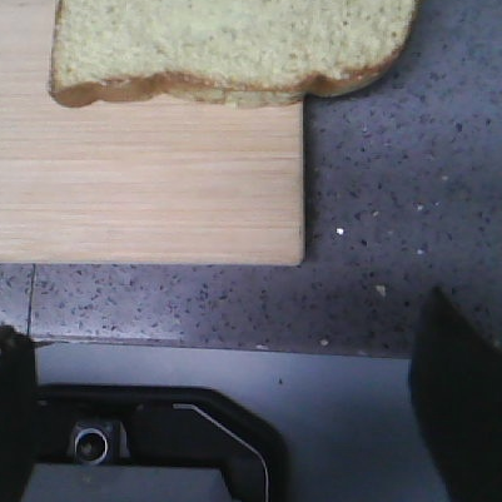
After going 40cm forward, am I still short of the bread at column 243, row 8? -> no
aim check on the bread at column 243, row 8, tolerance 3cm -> no
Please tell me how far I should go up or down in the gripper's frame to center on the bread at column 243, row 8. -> 5.6cm up
